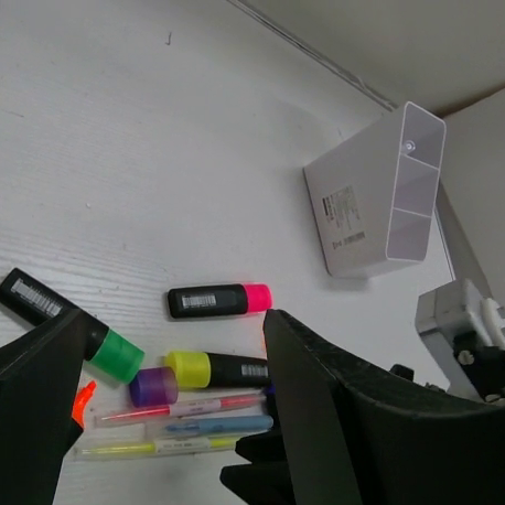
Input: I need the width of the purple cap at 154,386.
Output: 1.3 in
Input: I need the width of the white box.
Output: 5.5 in
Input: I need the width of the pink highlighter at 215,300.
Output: 1.0 in
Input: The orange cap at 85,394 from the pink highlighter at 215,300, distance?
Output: 5.2 in
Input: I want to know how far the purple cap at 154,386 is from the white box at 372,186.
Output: 12.1 in
